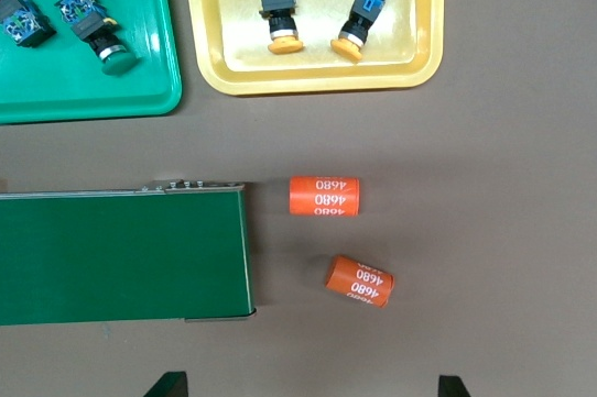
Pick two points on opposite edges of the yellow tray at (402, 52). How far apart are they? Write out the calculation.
Real span ≈ 26.4 cm
Edge pixels: (194, 29), (442, 29)
Apparent span = 442 − 194 = 248 px
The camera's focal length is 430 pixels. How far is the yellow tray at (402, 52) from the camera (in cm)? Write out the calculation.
Depth = focal length × real span / apparent span = 430 × 26.4 / 248 = 45.8 cm
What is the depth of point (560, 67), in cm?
49.9
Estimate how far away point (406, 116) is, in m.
0.509
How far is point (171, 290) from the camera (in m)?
0.487
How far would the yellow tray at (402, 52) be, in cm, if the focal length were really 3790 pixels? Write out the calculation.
Depth = focal length × real span / apparent span = 3790 × 26.4 / 248 = 403.5 cm
